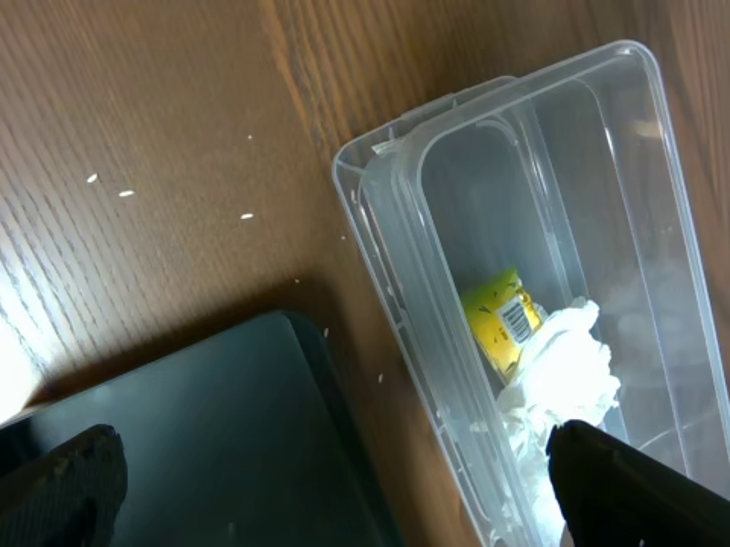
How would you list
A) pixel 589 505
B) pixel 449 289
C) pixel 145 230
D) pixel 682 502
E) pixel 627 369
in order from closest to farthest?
pixel 682 502, pixel 589 505, pixel 449 289, pixel 145 230, pixel 627 369

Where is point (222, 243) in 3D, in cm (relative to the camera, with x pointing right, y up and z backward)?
(-8.3, 1.7, -28.4)

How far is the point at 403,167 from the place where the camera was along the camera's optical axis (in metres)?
0.219

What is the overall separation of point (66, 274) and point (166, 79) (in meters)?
0.119

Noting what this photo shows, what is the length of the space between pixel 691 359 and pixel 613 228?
3.43 inches

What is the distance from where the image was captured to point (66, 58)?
24.4 cm

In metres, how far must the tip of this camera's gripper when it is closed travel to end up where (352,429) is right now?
0.238

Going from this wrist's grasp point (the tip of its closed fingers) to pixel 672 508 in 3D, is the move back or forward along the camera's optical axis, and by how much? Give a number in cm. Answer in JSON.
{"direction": "back", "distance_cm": 3.0}

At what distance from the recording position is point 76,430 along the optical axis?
0.884 feet

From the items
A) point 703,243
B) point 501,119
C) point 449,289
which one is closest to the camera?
point 449,289

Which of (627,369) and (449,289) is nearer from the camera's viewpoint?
(449,289)

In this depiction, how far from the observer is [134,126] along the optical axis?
0.850 feet

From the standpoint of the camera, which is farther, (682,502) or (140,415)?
(140,415)

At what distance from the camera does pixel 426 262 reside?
21.9cm

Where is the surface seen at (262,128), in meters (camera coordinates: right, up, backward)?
(-0.060, 0.084, -0.281)

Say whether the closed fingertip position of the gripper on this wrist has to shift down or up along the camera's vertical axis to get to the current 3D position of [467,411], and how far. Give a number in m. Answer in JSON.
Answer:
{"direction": "down", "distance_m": 0.048}

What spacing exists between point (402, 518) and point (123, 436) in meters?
0.199

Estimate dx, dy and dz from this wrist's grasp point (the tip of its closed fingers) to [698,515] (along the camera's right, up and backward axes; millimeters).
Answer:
(48, 4, 33)

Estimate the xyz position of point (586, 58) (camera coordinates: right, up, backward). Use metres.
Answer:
(0.106, 0.104, -0.244)

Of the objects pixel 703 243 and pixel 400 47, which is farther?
pixel 703 243

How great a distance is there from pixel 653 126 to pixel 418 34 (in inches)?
5.65

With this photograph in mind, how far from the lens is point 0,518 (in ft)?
0.194

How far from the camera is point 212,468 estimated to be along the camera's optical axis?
29.9cm

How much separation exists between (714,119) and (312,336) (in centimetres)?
35.0

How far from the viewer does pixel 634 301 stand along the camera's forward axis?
320 millimetres

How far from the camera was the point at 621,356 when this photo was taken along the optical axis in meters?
0.355
